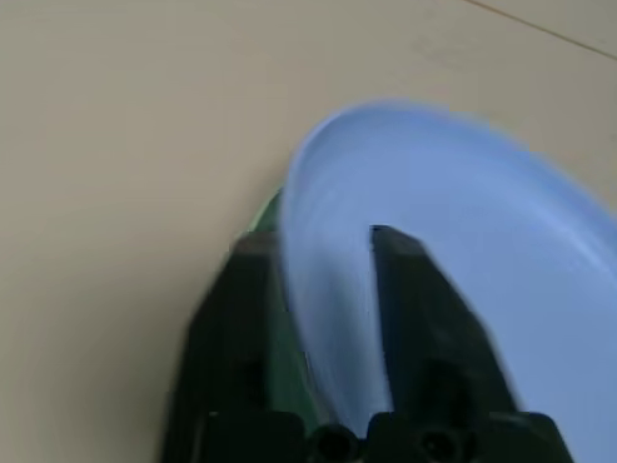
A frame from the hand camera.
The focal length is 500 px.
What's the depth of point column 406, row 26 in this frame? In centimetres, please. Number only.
31.5
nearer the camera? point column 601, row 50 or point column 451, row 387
point column 451, row 387
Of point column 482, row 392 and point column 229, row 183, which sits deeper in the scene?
point column 229, row 183
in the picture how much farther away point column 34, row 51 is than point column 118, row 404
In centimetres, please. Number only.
6.5
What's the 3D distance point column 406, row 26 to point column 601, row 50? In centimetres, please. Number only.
16.1
